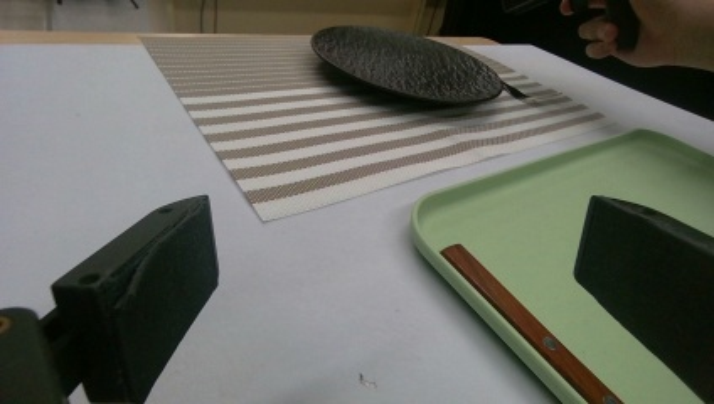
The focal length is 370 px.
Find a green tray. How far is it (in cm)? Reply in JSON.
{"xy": [512, 214], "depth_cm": 24.1}
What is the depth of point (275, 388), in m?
0.131
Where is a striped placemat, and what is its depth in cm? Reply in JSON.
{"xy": [319, 140], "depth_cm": 26.9}
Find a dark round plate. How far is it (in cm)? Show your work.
Pixel: (413, 66)
Edges: (311, 41), (502, 89)
Apparent span = sqrt((502 - 311)^2 + (89 - 41)^2) = 197 px
Actual span ≈ 20.5 cm
Distance from the camera = focal length * actual span / apparent span = 370 * 20.5 / 197 = 38.5 cm
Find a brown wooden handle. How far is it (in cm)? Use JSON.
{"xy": [568, 366], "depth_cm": 14.6}
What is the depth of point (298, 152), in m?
0.252
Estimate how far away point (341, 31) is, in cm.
42.8
